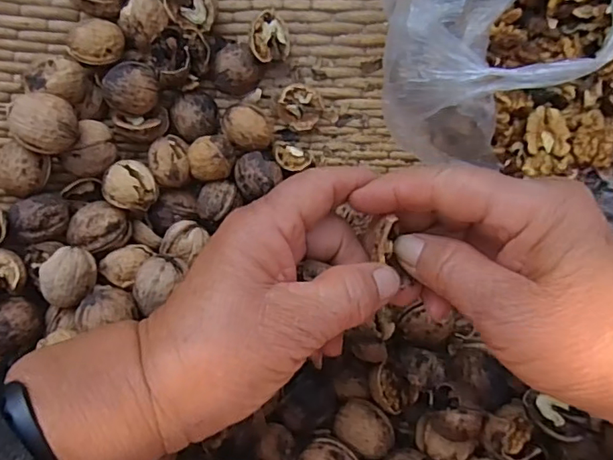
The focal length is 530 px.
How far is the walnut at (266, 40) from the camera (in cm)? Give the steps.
Edges: (265, 9), (265, 64)
Physical size ≈ 3.5 cm
Apparent size = 64 − 9 = 55 px
Depth = focal length × physical size / apparent size = 530 × 3.5 / 55 = 33.7 cm
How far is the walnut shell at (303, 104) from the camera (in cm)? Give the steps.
Edges: (300, 83), (300, 132)
Physical size ≈ 3.1 cm
Apparent size = 132 − 83 = 49 px
Depth = focal length × physical size / apparent size = 530 × 3.1 / 49 = 33.5 cm
